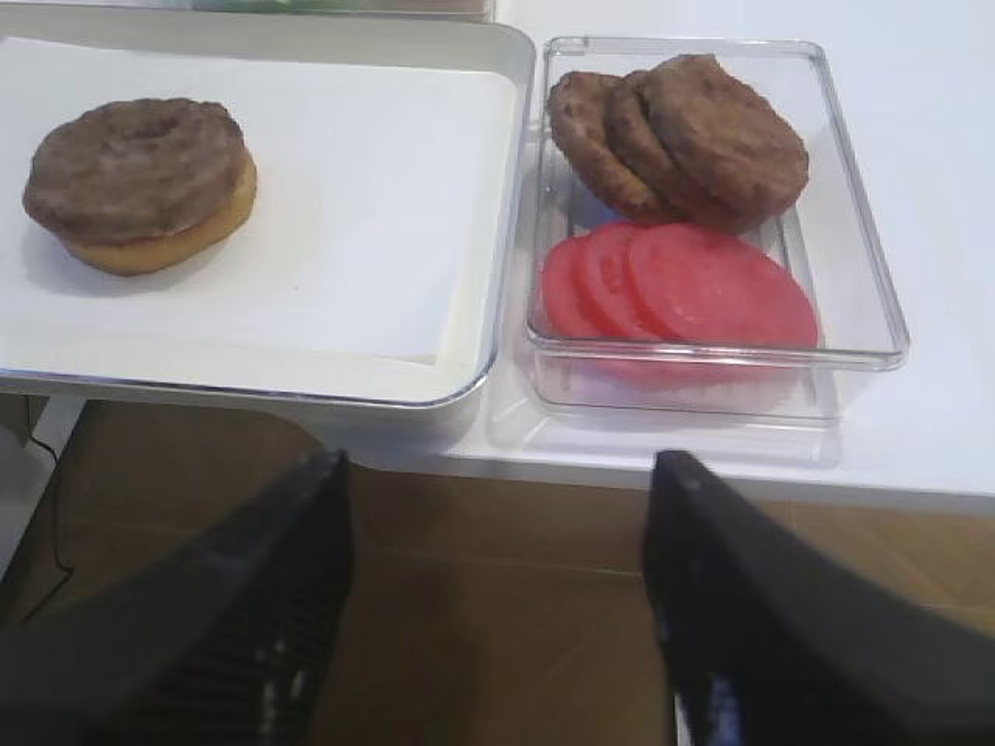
Do we move right or left to line up with the patty at (579, 100)? Tell me briefly. The patty at (579, 100) lies to the gripper's right.
How far ahead, along the approach direction, is the patty at (579, 100) from the gripper fingers, in centimeters? Answer in a sentence. Along where the gripper points, the separation between its tips and the patty at (579, 100) is 24.8 cm.
